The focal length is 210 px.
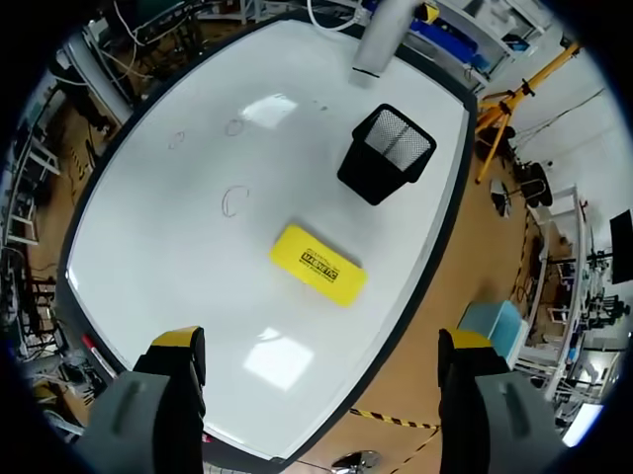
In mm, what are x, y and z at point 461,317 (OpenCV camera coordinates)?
(946, 513, 1113)

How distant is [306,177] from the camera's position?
10.63 inches

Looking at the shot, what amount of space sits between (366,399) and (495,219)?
1.636 m

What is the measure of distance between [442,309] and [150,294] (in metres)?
1.385

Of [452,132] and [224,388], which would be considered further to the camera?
[452,132]

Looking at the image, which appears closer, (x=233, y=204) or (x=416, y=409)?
(x=233, y=204)

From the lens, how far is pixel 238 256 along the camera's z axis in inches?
9.64

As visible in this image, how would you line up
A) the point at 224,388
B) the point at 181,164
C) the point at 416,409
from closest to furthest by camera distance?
the point at 224,388, the point at 181,164, the point at 416,409

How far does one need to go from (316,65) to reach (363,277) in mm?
406

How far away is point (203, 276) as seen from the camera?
235mm

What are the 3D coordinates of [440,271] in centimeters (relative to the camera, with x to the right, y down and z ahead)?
(73.7, 18.1, 113.5)

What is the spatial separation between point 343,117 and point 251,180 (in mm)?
179

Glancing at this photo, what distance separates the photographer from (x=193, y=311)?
226 mm

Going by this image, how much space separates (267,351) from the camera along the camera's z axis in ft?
0.764

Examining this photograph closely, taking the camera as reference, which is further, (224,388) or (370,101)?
(370,101)

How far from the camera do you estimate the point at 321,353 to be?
0.793 feet

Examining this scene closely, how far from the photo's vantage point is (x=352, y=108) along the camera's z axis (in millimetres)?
299

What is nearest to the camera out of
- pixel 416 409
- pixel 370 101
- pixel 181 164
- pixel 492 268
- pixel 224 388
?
pixel 224 388

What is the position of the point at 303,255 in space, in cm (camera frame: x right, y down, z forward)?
(-2.0, 1.5, 22.9)

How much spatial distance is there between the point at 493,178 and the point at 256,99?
6.457 ft

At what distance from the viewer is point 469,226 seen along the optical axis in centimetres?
121.1

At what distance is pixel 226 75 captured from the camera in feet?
0.914

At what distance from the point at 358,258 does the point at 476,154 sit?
1.856 metres
